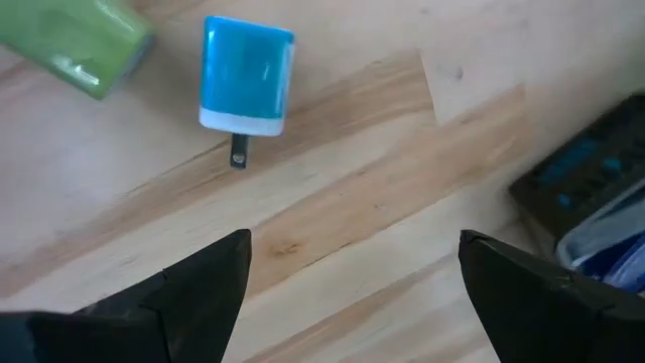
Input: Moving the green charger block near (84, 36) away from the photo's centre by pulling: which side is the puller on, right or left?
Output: left
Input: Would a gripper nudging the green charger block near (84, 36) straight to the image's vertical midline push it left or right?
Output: right
